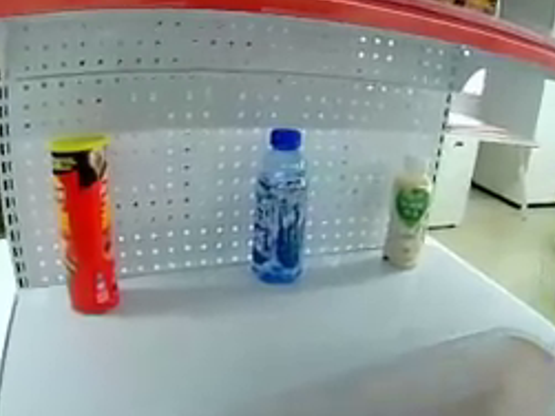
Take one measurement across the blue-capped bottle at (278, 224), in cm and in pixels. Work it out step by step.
True size ≈ 20.5 cm
Endpoints: (275, 282), (284, 130)
Apparent size = √((284 - 275)² + (282 - 130)²) = 152 px
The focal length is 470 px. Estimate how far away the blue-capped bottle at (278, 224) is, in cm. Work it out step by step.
Distance from the camera = focal length · true size / apparent size = 470 · 20.5 / 152 = 63.4 cm
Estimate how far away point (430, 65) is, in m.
0.711
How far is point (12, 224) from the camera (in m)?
0.513
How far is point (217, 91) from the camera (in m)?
0.582
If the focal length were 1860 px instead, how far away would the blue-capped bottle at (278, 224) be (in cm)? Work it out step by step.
Distance from the camera = focal length · true size / apparent size = 1860 · 20.5 / 152 = 250.9 cm
